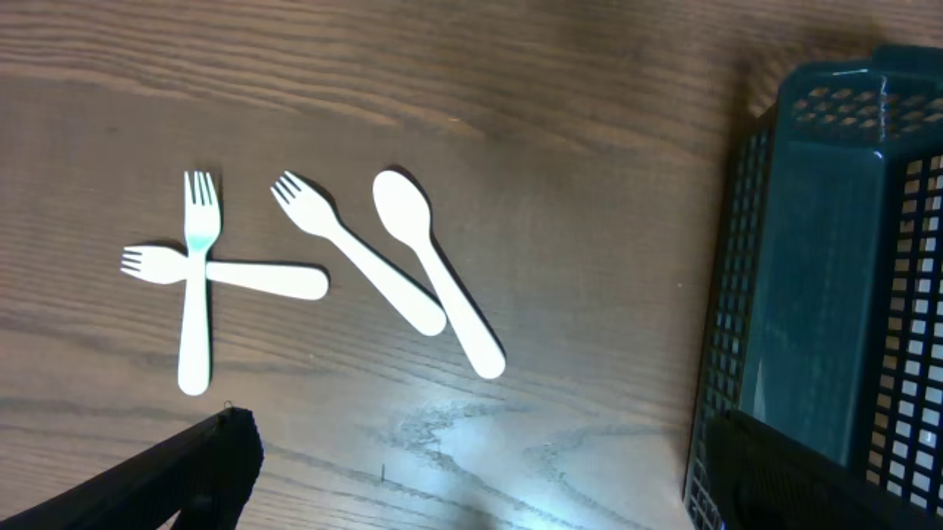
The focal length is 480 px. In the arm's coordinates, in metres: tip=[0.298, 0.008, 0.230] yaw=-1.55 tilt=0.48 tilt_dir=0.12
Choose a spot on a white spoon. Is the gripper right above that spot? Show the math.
White spoon: at (404, 211)
Where the gripper would land: (490, 322)
Gap right in the picture: about -0.060 m
Gap up in the picture: about 0.077 m
Picture right, in the arm's axes = (cos(yaw), sin(yaw)) = (cos(-1.55), sin(-1.55)) = (0.021, -1.000)
Picture up, in the arm's axes = (-sin(yaw), cos(yaw)) = (1.000, 0.021)
Move = gap right * picture right + gap up * picture up = -0.060 * (0.021, -1.000) + 0.077 * (1.000, 0.021) = (0.076, 0.062) m
New position = tip + move = (0.298, 0.008) + (0.076, 0.062) = (0.374, 0.070) m
Length of the move = sqrt(0.076^2 + 0.062^2) = 0.098 m
Lined up (within 0.02 m)? 0.098 >= 0.02, so no
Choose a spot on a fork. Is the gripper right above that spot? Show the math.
Fork: at (201, 212)
Where the gripper would land: (490, 322)
Gap right in the picture: about -0.211 m
Gap up in the picture: about 0.076 m
Picture right, in the arm's axes = (cos(yaw), sin(yaw)) = (cos(-1.55), sin(-1.55)) = (0.021, -1.000)
Picture up, in the arm's axes = (-sin(yaw), cos(yaw)) = (1.000, 0.021)
Move = gap right * picture right + gap up * picture up = -0.211 * (0.021, -1.000) + 0.076 * (1.000, 0.021) = (0.072, 0.213) m
New position = tip + move = (0.298, 0.008) + (0.072, 0.213) = (0.370, 0.221) m
Length of the move = sqrt(0.072^2 + 0.213^2) = 0.225 m
Lined up (within 0.02 m)? 0.225 >= 0.02, so no
